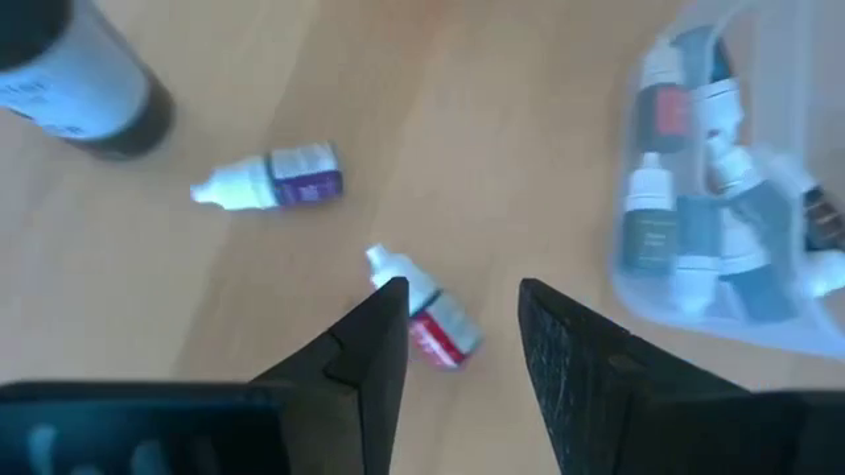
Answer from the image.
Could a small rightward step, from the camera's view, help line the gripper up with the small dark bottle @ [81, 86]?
no
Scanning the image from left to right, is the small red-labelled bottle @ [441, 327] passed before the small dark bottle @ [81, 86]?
no
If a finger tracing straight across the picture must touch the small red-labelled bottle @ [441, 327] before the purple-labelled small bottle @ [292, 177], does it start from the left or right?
right
